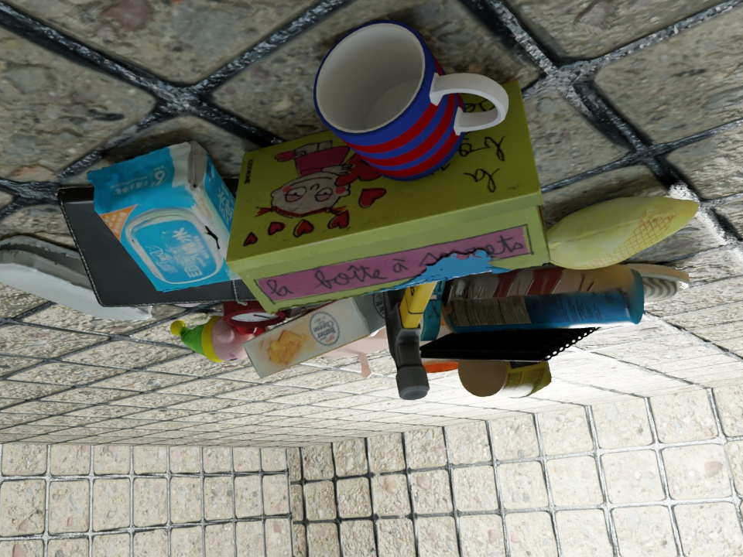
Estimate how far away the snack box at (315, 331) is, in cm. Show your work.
Edges: (249, 359), (383, 305)
Real span ≈ 19.1 cm
Apparent span = √((383 − 249)² + (359 − 305)²) = 144 px
Focal length ≈ 710 px
Depth = focal length × real span ÷ apparent span = 710 × 19.1 ÷ 144 = 94.2 cm
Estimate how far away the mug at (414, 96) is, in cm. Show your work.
Edges: (346, 35), (493, 126)
Real span ≈ 10.8 cm
Apparent span = √((493 − 346)² + (126 − 35)²) = 173 px
Depth = focal length × real span ÷ apparent span = 710 × 10.8 ÷ 173 = 44.3 cm
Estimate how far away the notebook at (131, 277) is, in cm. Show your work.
Edges: (62, 188), (243, 300)
Real span ≈ 20.2 cm
Apparent span = √((243 − 62)² + (300 − 188)²) = 213 px
Depth = focal length × real span ÷ apparent span = 710 × 20.2 ÷ 213 = 67.3 cm
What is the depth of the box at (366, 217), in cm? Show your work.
Edges: (230, 233), (537, 170)
Real span ≈ 23.2 cm
Apparent span = √((537 − 230)² + (233 − 170)²) = 313 px
Depth = focal length × real span ÷ apparent span = 710 × 23.2 ÷ 313 = 52.6 cm
